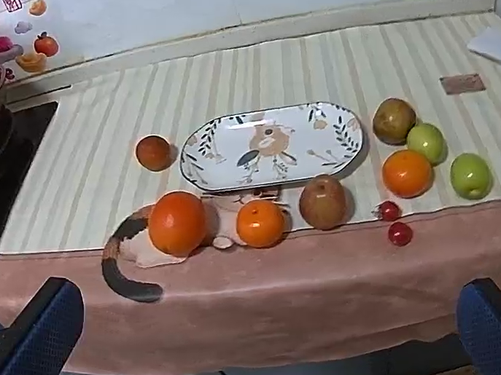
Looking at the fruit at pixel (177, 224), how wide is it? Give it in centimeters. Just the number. 7.6
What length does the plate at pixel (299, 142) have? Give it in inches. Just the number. 11.0
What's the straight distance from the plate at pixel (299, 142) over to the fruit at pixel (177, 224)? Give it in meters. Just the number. 0.230
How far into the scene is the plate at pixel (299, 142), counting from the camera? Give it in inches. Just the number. 26.9
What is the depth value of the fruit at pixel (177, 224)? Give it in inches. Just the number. 22.0
